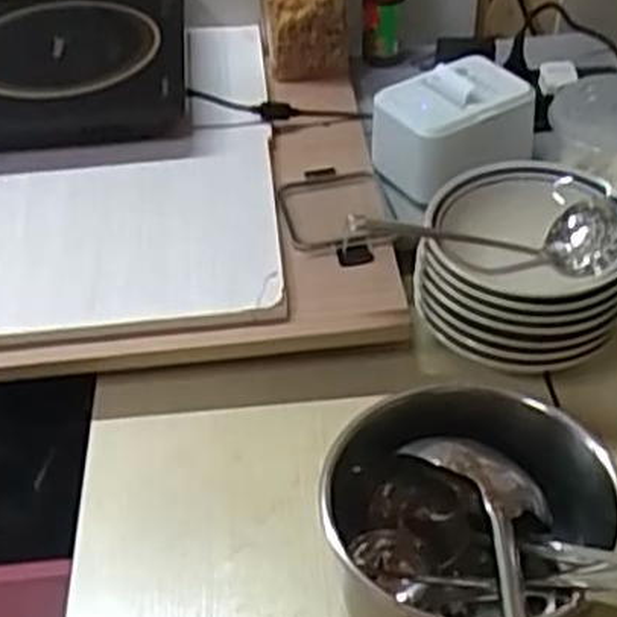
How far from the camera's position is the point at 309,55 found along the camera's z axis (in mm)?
1041

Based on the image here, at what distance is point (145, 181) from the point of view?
0.93 metres

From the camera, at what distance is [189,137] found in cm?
96.2

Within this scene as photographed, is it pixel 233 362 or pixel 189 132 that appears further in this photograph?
pixel 189 132

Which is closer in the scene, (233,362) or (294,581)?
(294,581)

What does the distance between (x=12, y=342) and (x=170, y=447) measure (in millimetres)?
159

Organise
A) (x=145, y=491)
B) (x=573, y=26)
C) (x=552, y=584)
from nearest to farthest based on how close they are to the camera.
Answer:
(x=552, y=584)
(x=145, y=491)
(x=573, y=26)

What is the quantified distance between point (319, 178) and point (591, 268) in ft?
0.99

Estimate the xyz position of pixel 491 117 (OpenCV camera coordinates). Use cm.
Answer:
(17.8, -18.5, 89.0)

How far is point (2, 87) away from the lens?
37.95 inches

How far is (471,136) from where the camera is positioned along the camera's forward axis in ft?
3.00

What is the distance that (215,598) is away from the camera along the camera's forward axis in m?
0.66

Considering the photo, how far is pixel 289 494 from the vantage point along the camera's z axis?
723 millimetres

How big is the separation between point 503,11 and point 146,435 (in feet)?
2.48

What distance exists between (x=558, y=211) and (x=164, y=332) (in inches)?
13.84

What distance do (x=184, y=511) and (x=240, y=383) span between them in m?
0.13

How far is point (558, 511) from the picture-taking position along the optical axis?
64.5 centimetres

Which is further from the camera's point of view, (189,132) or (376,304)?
(189,132)

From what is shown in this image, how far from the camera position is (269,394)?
798 millimetres

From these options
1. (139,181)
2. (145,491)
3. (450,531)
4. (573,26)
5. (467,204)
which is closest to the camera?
(450,531)

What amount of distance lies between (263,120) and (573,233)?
37.9 centimetres

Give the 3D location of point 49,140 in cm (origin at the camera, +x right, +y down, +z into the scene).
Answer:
(-26.5, -17.2, 95.8)

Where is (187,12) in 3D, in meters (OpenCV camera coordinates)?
(-0.155, -0.380, 1.193)
